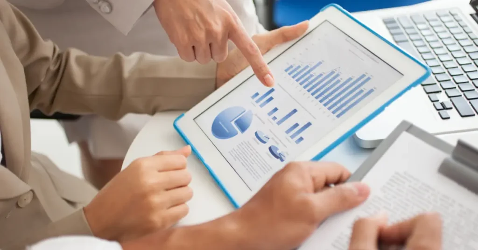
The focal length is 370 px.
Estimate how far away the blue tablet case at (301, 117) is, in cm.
42.6
